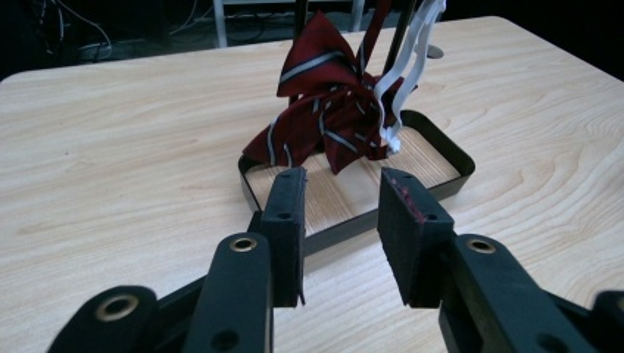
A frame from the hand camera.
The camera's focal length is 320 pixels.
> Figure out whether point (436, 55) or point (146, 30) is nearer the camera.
point (436, 55)
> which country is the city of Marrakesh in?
Morocco
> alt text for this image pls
A black gripper faces a dark red striped cloth item and a white strap hanging over a black-rimmed tray on a wooden table.
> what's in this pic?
It shows an open two-jaw gripper in front of a stand with a tray base, with a maroon striped fabric piece and a white strap hanging on it.
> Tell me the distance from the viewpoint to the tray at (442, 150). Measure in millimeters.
320 millimeters
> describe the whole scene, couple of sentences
A light wood-grain table holds a stand with dark uprights and a black-rimmed base, with a dark red, grey-striped fabric item and a white strap hanging from it. Two black gripper jaws reach in from the bottom of the frame. The background behind the table is dark, with some loose cables at the upper left.
